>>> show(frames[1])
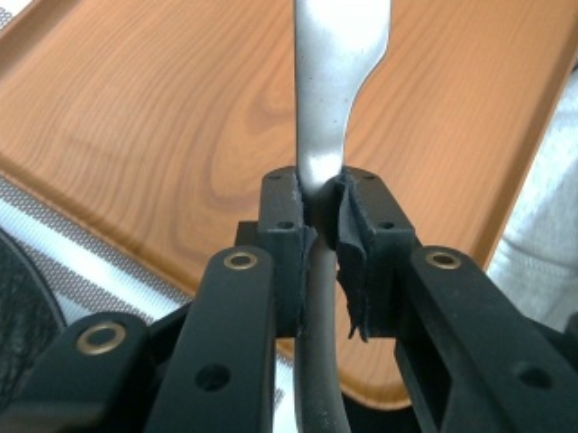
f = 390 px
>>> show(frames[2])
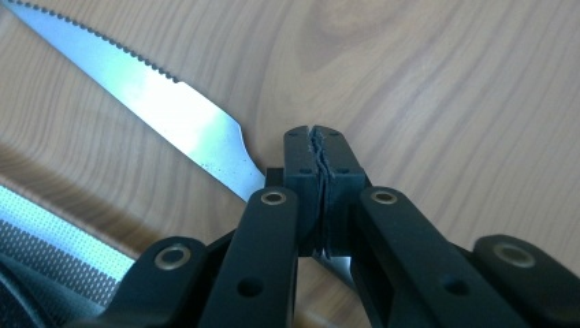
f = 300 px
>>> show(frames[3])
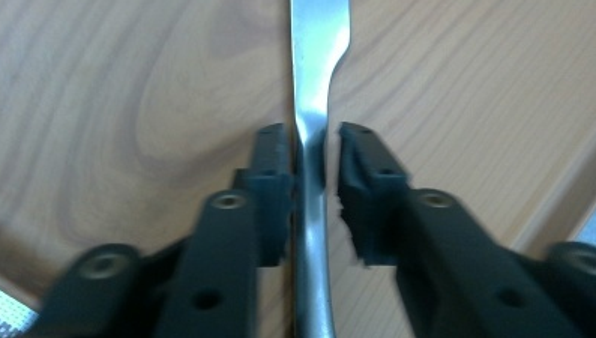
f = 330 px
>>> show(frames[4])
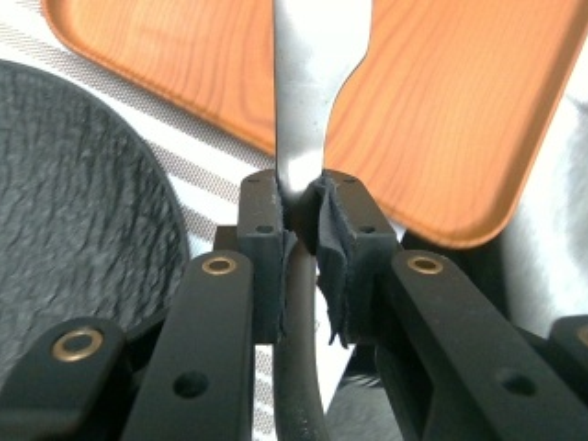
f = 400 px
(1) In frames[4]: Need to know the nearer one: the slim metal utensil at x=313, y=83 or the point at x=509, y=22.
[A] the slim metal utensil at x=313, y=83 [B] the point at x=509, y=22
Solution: A
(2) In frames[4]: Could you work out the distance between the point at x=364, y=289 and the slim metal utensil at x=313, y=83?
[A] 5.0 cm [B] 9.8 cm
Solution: A
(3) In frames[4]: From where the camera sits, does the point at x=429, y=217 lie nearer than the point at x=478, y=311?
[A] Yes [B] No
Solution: B
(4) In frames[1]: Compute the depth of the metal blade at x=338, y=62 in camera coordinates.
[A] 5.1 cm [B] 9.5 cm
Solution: B
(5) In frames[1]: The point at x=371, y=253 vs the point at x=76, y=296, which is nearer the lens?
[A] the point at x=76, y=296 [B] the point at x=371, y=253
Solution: B
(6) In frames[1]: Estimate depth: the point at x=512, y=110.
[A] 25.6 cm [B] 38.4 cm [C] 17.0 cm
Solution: A
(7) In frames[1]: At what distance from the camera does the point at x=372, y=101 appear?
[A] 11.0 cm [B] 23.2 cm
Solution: B
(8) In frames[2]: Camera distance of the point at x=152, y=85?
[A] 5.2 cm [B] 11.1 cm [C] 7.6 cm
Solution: B
